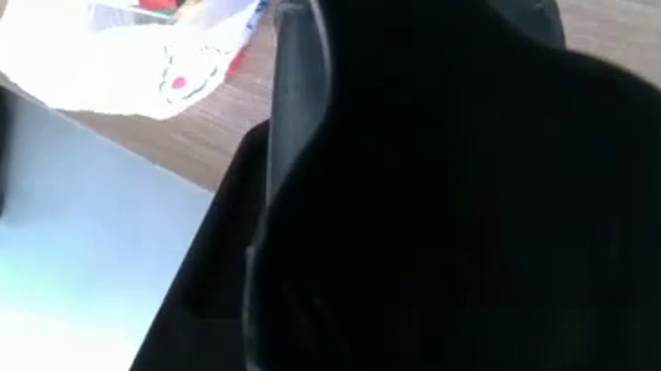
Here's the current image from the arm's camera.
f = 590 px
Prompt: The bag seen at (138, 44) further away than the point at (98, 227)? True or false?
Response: false

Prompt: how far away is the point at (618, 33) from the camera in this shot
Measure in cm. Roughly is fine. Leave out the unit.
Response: 31

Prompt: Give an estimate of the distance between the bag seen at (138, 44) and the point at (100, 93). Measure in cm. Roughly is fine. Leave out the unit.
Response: 7

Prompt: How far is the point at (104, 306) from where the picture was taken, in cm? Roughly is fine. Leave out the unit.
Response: 158

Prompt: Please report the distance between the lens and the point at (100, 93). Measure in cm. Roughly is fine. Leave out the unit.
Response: 43

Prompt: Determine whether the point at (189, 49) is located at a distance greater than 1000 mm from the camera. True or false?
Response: false

